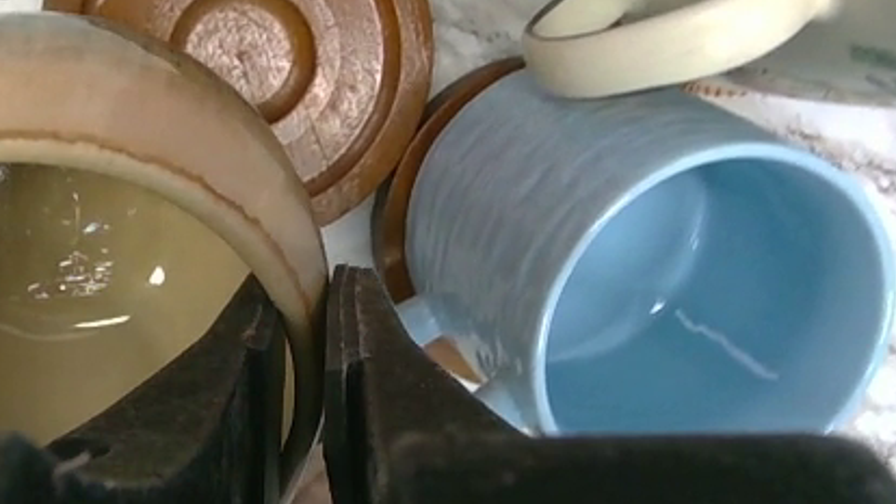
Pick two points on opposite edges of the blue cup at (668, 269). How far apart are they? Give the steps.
Real span: about 12.1 cm
Opposite edges: (406, 236), (891, 298)
Apparent span = sqrt((891 - 406)^2 + (298 - 236)^2) = 489 px
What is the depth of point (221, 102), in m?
0.131
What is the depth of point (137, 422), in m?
0.081
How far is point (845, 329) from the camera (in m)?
0.206
